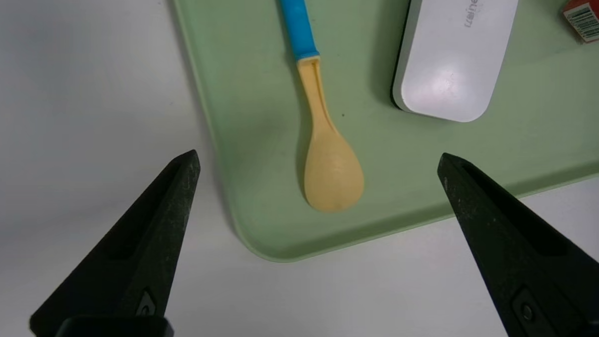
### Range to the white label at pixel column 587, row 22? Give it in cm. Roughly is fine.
Maybe 22 cm.

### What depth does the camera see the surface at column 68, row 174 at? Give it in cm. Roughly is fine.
Close to 20 cm.

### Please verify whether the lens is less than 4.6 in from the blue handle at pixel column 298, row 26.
no

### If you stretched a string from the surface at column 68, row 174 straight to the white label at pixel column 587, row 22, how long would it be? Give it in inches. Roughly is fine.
Close to 14 in.

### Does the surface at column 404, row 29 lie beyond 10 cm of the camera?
yes

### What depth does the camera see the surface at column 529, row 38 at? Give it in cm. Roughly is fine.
I'd say 23 cm.

